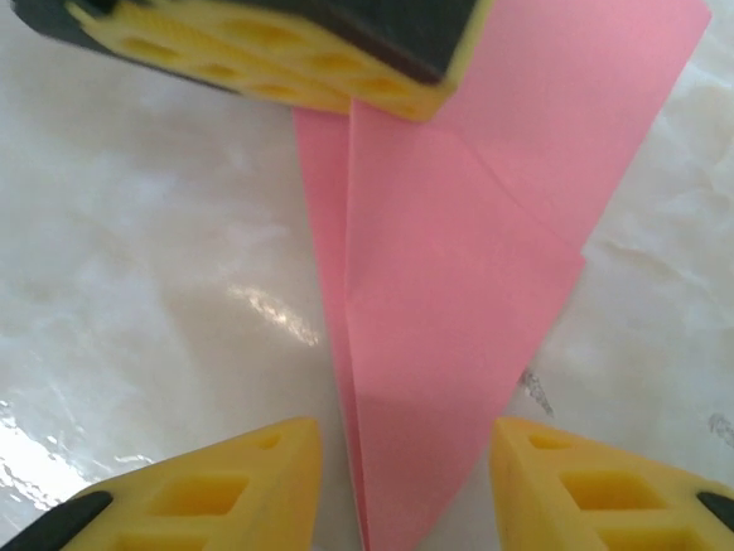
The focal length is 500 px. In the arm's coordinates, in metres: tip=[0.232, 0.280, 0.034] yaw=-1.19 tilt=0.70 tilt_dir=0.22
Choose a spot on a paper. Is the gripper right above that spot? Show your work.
Paper: pixel (474, 204)
Going straight down, the gripper lands at: (393, 428)
Gap right in the picture: about 0.021 m
Gap up in the picture: about 0.054 m
Picture right, in the arm's axes = (cos(yaw), sin(yaw)) = (cos(-1.19), sin(-1.19)) = (0.372, -0.928)
Picture up, in the arm's axes = (-sin(yaw), cos(yaw)) = (0.928, 0.372)
Move = gap right * picture right + gap up * picture up = 0.021 * (0.372, -0.928) + 0.054 * (0.928, 0.372) = (0.058, 0.001) m
Goal = tip + move = (0.232, 0.280) + (0.058, 0.001) = (0.290, 0.281) m
Length of the move = sqrt(0.058^2 + 0.001^2) = 0.058 m
Lined up (within 0.02 m)? 0.058 >= 0.02, so no
